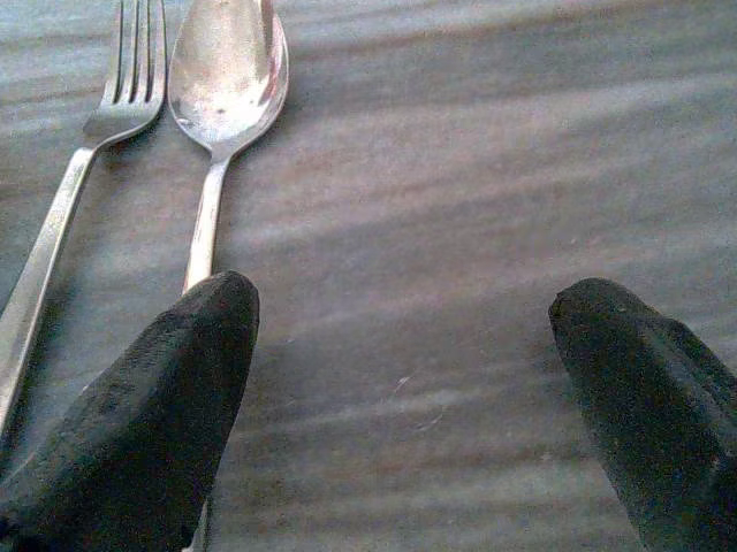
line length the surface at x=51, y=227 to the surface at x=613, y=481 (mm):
141
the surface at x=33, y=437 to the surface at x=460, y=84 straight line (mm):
148
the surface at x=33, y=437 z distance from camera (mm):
98
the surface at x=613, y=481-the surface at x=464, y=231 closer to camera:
surface at x=613, y=481
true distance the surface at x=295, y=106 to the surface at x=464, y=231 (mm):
69
